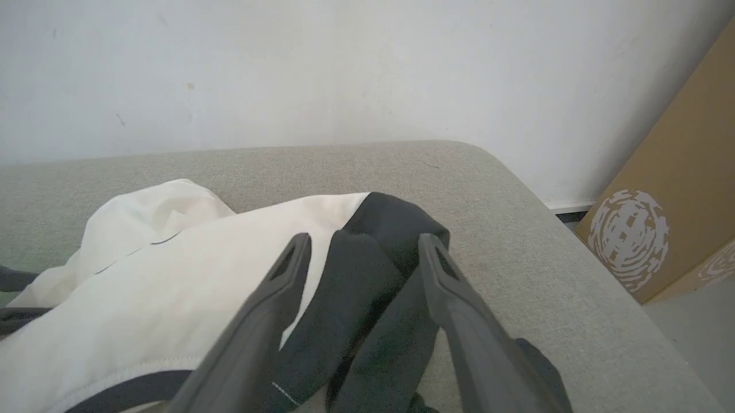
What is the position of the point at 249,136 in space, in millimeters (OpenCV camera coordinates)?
(-200, -121, 492)

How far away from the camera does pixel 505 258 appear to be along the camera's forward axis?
24.9 centimetres

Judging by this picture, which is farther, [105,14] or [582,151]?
[582,151]

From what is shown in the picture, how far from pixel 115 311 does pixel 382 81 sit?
442mm

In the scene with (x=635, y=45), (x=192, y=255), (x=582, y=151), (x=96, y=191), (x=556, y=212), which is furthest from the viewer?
(x=556, y=212)

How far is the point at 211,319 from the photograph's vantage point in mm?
149

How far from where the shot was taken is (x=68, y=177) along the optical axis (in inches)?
11.93

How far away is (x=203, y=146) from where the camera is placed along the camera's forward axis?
19.30 inches

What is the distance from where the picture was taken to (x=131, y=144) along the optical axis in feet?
1.527

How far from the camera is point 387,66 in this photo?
17.66 inches

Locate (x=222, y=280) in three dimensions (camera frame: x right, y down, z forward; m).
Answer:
(-0.081, 0.043, 0.162)

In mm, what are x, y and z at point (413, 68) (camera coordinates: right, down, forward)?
(79, -223, 455)

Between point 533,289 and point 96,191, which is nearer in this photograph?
point 533,289

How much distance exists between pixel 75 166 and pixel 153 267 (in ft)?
0.960

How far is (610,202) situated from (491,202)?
1.789ft

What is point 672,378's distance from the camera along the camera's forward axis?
185mm

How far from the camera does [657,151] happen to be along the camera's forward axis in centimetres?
53.3

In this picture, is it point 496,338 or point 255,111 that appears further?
point 255,111

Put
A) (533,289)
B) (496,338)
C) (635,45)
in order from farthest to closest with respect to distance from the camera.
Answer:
1. (635,45)
2. (533,289)
3. (496,338)

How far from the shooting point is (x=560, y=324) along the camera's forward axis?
206 mm

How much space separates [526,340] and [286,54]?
45.0 centimetres

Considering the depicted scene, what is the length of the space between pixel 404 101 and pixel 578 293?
0.382m

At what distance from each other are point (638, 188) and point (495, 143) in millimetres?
326
